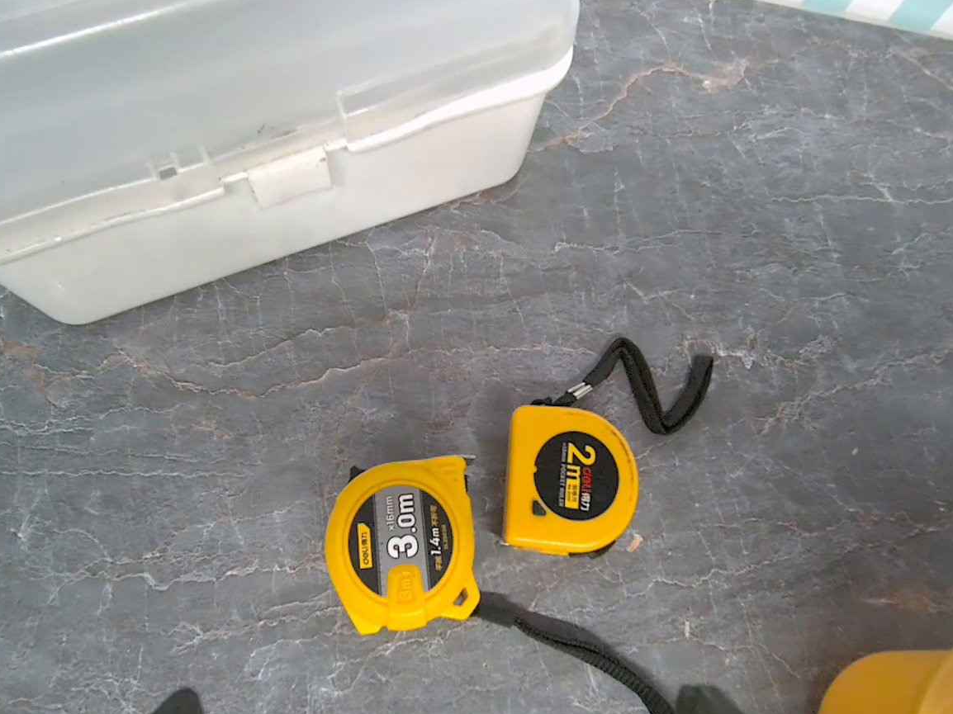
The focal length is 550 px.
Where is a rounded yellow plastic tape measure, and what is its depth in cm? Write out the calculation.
Location: (403, 541)
Edge pixels: (325, 555), (474, 538)
Apparent span = sqrt((474 - 325)**2 + (555 - 538)**2) = 150 px
Real span ~ 5.7 cm
Distance = focal length * real span / apparent span = 550 * 5.7 / 150 = 20.9 cm
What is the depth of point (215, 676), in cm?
22.3
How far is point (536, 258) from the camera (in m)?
0.286
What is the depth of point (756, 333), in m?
0.280
